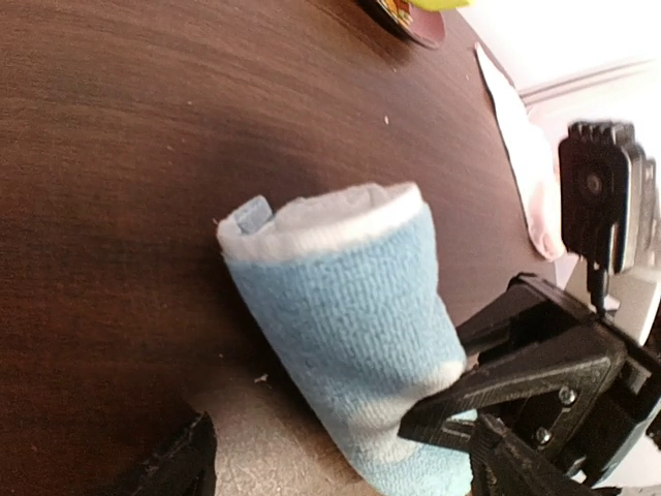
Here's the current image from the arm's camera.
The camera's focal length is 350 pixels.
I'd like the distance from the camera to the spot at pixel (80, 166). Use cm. approx. 7.9 centimetres
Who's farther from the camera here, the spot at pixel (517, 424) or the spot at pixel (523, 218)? the spot at pixel (523, 218)
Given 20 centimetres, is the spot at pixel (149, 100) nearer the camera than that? yes
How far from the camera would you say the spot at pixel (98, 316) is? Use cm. approx. 7.9 centimetres
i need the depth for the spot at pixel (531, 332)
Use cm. approx. 13.1 centimetres
